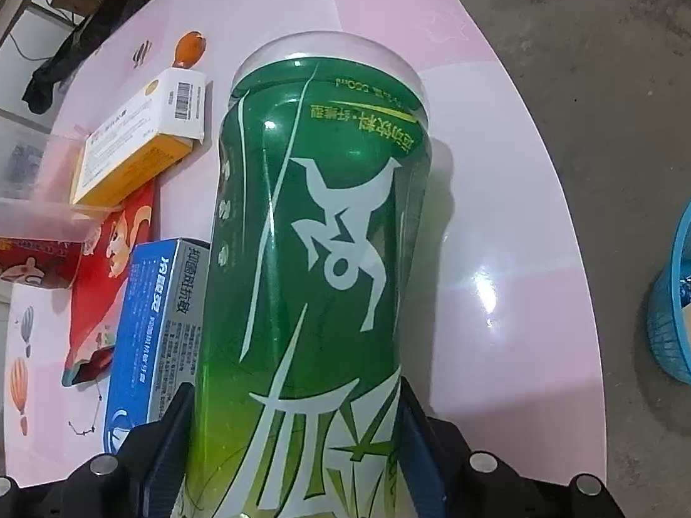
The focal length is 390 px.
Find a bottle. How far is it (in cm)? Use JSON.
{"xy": [319, 282], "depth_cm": 9.1}
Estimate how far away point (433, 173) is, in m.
0.141
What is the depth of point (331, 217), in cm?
9.3
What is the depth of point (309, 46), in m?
0.099
